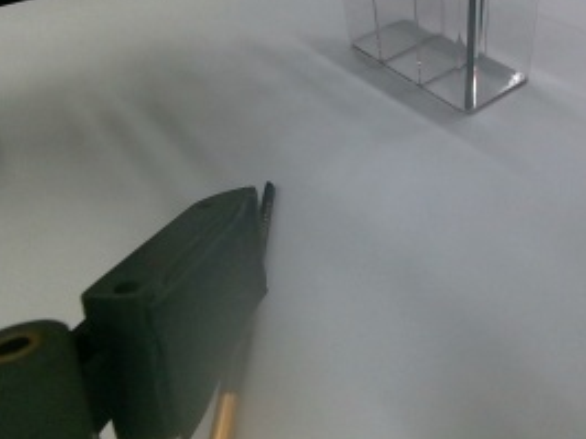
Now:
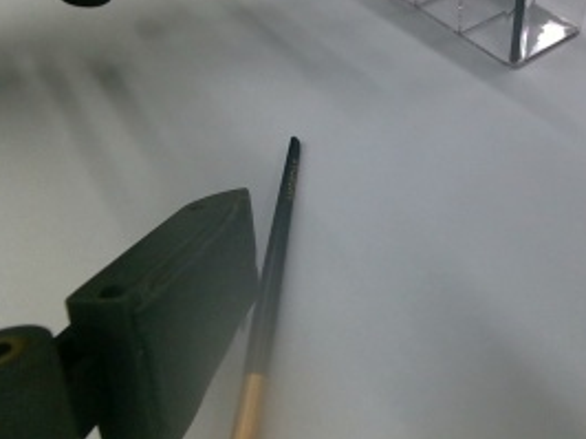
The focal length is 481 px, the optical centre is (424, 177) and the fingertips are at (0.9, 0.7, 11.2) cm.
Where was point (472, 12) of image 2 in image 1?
[431, 66]
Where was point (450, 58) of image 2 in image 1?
[412, 107]
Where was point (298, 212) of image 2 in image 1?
[273, 247]
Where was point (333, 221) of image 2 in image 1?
[305, 254]
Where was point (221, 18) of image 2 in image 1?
[207, 75]
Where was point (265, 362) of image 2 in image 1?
[240, 382]
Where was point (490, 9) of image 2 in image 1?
[447, 63]
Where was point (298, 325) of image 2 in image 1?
[272, 347]
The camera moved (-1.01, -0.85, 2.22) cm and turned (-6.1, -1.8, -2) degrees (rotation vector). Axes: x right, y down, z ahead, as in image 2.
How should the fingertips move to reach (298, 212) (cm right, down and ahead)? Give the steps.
Same point in image 1: (273, 247)
Lens distortion: small
Without the rotation = (273, 247) rotated by (6.1, 1.8, 2) degrees = (289, 190)
Parallax in y = 190 - 212 = -22 px
Pixels from centre = 190 - 177 = 13 px
Depth = (focal length × move down - pixels from centre × move ahead) / parallax = (481 × (-0.85) - 13 × 2.22) / (-22) = (-408.85 - 28.86) / (-22) = -437.71 / (-22) = 19.9 cm
Right of the camera = (x - centre x) × depth / focal length = (298 - 424) × 19.9 / 481 = -5.2 cm
Down from the camera = (y - centre y) × depth / focal length = (212 - 177) × 19.9 / 481 = 1.4 cm
Offset = (right, down, depth) - fingertips = (-5.2, 1.4, 19.9) - (0.9, 0.7, 11.2) = (-6.1, 0.7, 8.7) cm
Between the fingers? no
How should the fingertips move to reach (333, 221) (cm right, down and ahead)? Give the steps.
Same point in image 1: (305, 254)
Lens distortion: small
Without the rotation = (305, 254) rotated by (6.1, 1.8, 2) degrees = (320, 198)
Parallax in y = 198 - 221 = -23 px
Pixels from centre = 198 - 177 = 21 px
Depth = (focal length × move down - pixels from centre × move ahead) / parallax = (481 × (-0.85) - 21 × 2.22) / (-23) = (-408.85 - 46.62) / (-23) = -455.47 / (-23) = 19.8 cm
Right of the camera = (x - centre x) × depth / focal length = (333 - 424) × 19.8 / 481 = -3.7 cm
Down from the camera = (y - centre y) × depth / focal length = (221 - 177) × 19.8 / 481 = 1.8 cm
Offset = (right, down, depth) - fingertips = (-3.7, 1.8, 19.8) - (0.9, 0.7, 11.2) = (-4.6, 1.1, 8.6) cm
Between the fingers? no
